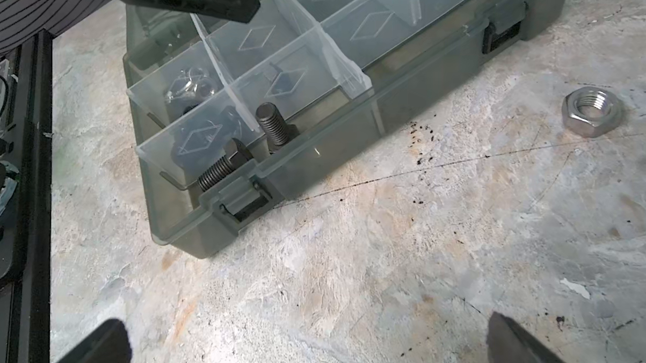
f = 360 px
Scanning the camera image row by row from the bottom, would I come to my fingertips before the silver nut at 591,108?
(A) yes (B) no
A
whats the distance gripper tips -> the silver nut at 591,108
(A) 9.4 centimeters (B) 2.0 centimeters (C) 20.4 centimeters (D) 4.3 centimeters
C
